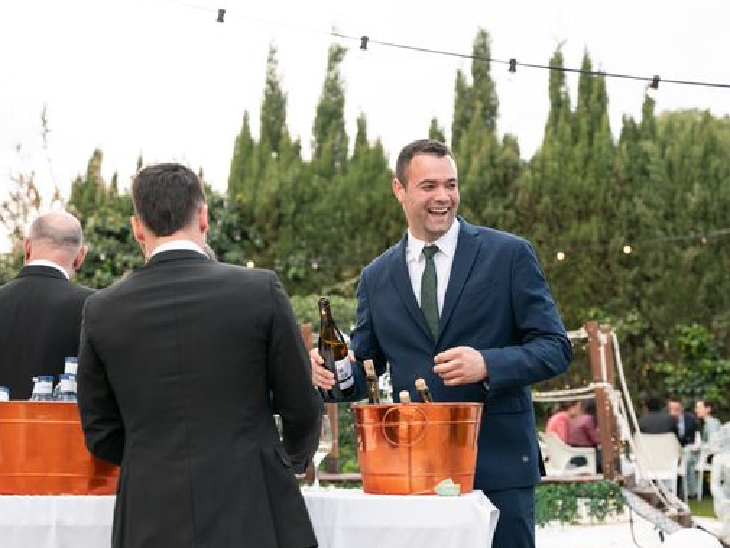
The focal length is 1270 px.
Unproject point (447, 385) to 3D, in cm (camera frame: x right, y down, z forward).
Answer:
(22, 29, 334)

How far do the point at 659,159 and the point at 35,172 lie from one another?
347 inches

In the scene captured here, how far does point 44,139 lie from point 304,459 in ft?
51.7

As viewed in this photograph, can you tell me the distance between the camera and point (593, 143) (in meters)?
18.8

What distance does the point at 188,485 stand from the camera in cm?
272

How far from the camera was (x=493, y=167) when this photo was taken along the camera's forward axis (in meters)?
18.6

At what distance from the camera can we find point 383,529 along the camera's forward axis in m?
3.01

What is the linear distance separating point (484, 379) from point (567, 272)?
48.1ft

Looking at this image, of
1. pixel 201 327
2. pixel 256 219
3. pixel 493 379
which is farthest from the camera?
pixel 256 219

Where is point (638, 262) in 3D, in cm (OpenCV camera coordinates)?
(382, -16, 1777)

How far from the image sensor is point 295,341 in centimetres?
278

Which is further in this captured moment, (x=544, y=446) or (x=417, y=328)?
(x=544, y=446)

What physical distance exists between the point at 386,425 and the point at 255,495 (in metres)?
0.41

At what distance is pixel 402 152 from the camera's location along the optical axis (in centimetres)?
367

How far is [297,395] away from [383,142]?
57.2 feet

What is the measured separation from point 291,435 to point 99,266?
14.9 metres

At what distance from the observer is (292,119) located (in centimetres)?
2318

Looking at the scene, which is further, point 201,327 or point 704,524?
point 704,524

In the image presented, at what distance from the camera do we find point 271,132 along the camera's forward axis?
76.8ft

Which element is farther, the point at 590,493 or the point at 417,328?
the point at 590,493

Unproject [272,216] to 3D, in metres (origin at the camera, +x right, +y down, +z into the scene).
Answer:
(-1.37, -0.85, 18.81)

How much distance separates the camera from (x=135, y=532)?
276 cm

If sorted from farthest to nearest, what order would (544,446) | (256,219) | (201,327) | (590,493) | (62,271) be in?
1. (256,219)
2. (544,446)
3. (590,493)
4. (62,271)
5. (201,327)
